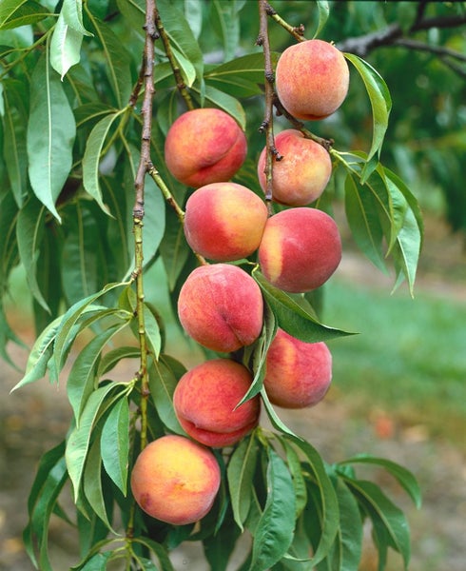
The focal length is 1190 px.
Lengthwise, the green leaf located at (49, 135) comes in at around 5.6 inches.
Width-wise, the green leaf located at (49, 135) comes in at 1.6 inches.
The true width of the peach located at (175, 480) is 2.8 inches.
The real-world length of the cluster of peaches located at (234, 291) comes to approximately 15.1 inches.
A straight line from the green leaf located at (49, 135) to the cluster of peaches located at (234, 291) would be 9.6 inches long.
